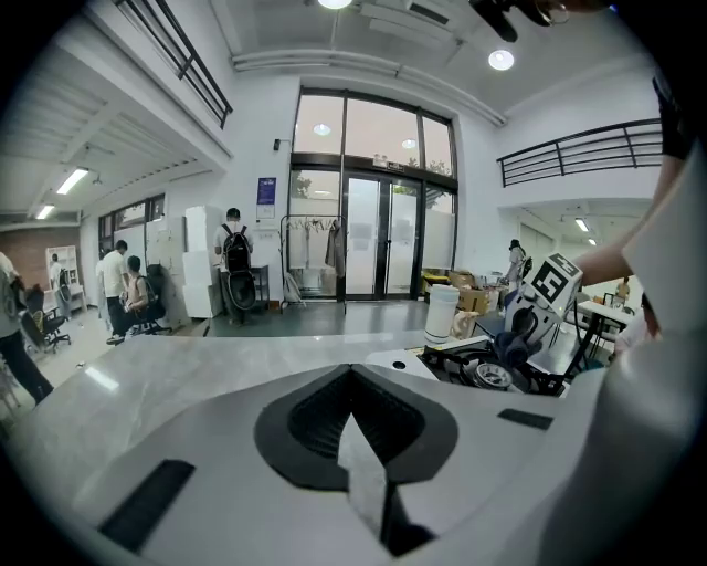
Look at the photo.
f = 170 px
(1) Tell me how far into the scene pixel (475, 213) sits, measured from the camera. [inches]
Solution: About 111.0in.
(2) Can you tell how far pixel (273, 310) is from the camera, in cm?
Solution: Looks like 255.2cm.
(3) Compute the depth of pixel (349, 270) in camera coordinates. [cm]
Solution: It's roughly 301.2cm from the lens.
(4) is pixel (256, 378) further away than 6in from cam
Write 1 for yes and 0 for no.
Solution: 1
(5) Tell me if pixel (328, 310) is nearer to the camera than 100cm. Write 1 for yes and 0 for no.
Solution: 0
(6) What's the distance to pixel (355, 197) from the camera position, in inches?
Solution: Roughly 108.4in from the viewpoint.
